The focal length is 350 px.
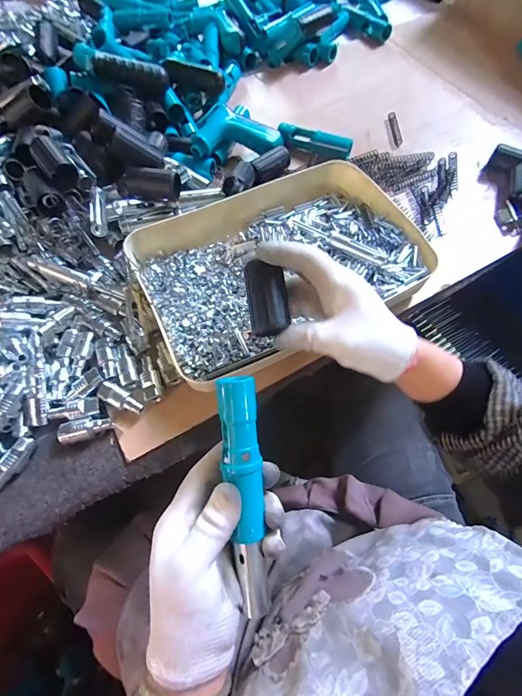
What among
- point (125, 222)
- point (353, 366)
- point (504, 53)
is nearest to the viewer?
point (353, 366)

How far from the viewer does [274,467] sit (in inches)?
10.54

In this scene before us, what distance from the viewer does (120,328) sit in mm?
403

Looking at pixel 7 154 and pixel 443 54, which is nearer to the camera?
pixel 7 154

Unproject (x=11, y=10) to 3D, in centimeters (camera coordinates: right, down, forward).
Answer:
(-51.7, -69.8, 71.5)

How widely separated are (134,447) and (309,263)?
254 millimetres

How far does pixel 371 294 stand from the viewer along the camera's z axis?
28.7 cm

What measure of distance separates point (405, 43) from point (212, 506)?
3.064 feet

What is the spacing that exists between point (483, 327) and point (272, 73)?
704 mm

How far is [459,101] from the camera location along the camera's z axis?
2.011 feet

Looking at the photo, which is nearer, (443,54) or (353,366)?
(353,366)

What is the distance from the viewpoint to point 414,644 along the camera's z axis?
19.4 centimetres

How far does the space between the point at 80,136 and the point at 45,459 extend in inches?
15.55

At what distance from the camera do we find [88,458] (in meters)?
0.357

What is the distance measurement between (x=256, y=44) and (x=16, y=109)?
1.561 feet

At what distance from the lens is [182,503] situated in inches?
10.37

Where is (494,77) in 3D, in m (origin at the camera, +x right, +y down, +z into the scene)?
(0.453, -0.525, 0.670)

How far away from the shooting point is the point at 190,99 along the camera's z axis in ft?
1.933

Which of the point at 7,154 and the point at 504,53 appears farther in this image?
the point at 504,53

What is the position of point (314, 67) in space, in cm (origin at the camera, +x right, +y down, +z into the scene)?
(10.4, -54.3, 66.8)

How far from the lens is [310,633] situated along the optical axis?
23.1cm

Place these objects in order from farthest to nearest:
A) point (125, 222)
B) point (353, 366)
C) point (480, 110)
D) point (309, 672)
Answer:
point (480, 110)
point (125, 222)
point (353, 366)
point (309, 672)

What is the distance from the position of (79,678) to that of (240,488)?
60.5 centimetres
